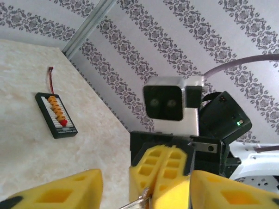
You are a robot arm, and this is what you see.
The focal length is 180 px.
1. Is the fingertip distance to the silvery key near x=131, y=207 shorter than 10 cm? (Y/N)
Y
